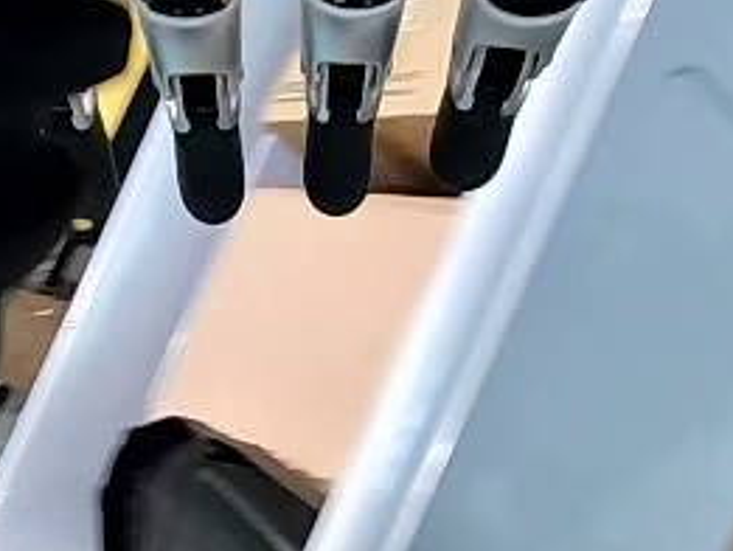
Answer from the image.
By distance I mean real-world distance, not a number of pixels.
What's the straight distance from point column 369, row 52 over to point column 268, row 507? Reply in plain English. I'd say 254 millimeters.
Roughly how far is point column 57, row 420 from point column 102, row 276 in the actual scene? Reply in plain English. Roughly 82 millimeters in a straight line.
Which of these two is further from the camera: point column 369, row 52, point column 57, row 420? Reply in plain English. point column 57, row 420
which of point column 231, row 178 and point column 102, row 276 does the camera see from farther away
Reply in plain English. Point column 102, row 276 is further.
